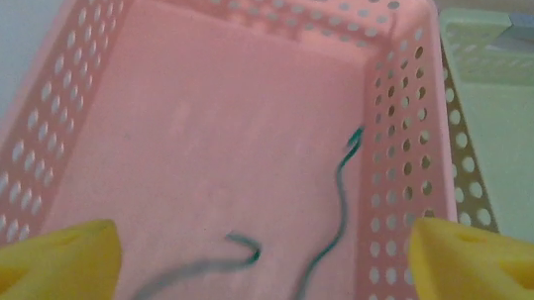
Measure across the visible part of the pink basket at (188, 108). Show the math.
Physical size ≈ 21.1 cm
Opposite edges: (28, 76), (454, 218)
Size in the image = sqrt((454 - 28)^2 + (218 - 76)^2) = 449 px
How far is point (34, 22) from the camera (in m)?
0.264
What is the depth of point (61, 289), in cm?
7.0
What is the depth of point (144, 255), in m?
0.221
